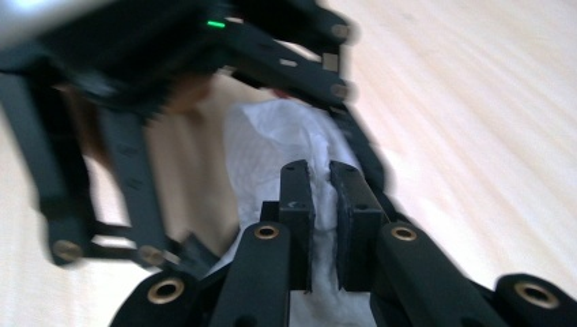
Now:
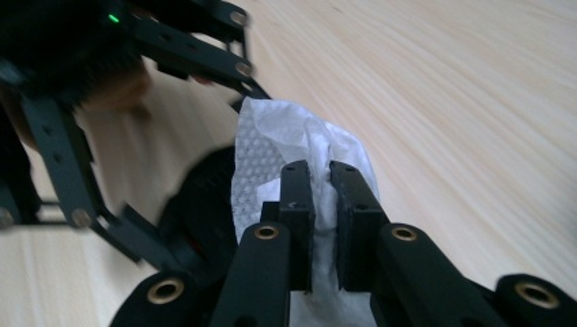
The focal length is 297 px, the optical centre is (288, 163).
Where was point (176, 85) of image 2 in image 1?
[234, 88]
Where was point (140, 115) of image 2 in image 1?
[194, 117]
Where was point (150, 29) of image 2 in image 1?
[248, 41]
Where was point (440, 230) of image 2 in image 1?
hidden
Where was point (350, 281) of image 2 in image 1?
on the gripper
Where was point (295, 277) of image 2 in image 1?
on the gripper
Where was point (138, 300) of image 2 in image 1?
on the gripper
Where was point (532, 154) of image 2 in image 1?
out of view
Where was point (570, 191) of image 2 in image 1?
out of view
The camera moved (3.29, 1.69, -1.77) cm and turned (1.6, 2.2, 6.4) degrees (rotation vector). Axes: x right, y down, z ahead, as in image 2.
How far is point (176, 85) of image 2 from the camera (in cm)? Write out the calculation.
In image 1: (234, 88)
Lens distortion: small
With the camera's turn undone = (234, 88) rotated by (-1.6, -2.2, -6.4) degrees = (215, 103)
Disparity in x = 215 - 176 = 39 px
Pixels from centre = 215 - 288 = -73 px
Depth = (focal length * move right - pixels from centre * move ahead) / disparity = (297 * 3.29 - (-73) * (-1.77)) / 39 = (977.13 - 129.21) / 39 = 847.92 / 39 = 21.7 cm
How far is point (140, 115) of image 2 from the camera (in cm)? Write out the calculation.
In image 1: (194, 117)
Lens distortion: small
With the camera's turn undone = (194, 117) rotated by (-1.6, -2.2, -6.4) degrees = (178, 136)
Disparity in x = 178 - 140 = 38 px
Pixels from centre = 178 - 288 = -110 px
Depth = (focal length * move right - pixels from centre * move ahead) / disparity = (297 * 3.29 - (-110) * (-1.77)) / 38 = (977.13 - 194.7) / 38 = 782.43 / 38 = 20.6 cm
